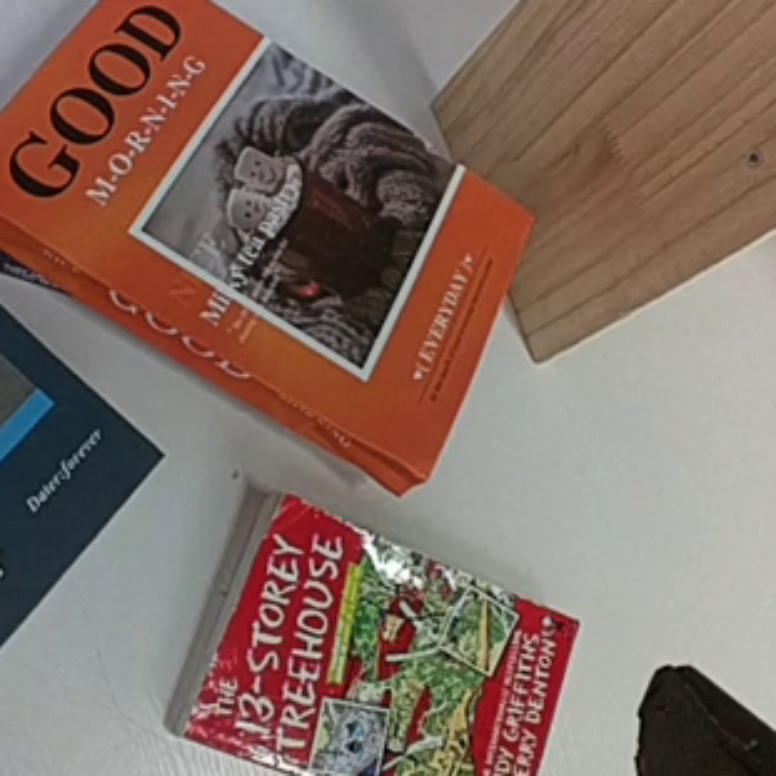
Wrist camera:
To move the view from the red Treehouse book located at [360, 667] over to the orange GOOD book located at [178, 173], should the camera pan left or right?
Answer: Left.
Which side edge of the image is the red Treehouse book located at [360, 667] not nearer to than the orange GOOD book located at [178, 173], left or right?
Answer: Left.
